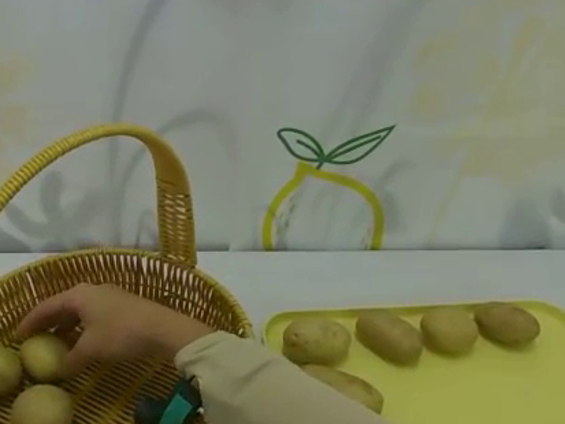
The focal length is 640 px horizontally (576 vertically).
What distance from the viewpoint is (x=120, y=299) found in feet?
1.549

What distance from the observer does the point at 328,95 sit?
2.040ft

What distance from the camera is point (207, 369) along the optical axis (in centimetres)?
41.0

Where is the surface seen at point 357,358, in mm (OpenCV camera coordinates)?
(66, 150, 608)

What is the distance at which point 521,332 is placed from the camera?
614 millimetres

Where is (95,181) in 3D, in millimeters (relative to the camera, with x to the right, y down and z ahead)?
(-191, -35, 640)

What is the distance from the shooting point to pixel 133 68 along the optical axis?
0.582 meters

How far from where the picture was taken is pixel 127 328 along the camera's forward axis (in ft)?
1.479

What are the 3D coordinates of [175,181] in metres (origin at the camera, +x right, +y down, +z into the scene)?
(-0.084, -0.026, 0.496)

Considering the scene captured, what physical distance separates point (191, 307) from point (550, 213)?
0.403 m

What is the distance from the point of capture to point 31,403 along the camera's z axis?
18.22 inches

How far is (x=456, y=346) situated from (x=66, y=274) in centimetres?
35.6

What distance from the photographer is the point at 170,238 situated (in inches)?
21.44

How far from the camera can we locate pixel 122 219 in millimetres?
675
